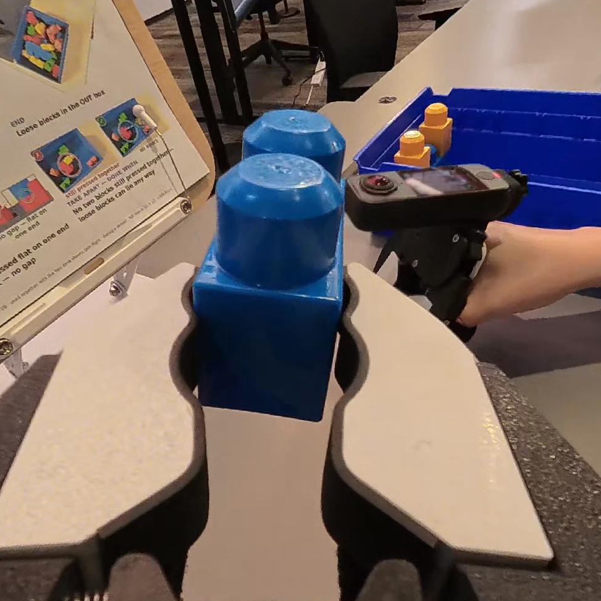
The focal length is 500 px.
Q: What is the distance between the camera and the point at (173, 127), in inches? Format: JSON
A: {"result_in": 18}
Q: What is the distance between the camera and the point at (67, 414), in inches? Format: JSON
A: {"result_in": 3}
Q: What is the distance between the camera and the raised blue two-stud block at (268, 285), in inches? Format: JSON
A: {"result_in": 4}
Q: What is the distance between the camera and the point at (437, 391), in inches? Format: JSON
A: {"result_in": 4}
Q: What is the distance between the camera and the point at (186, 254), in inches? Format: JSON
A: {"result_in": 25}
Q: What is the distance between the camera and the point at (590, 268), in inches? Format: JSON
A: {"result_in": 15}
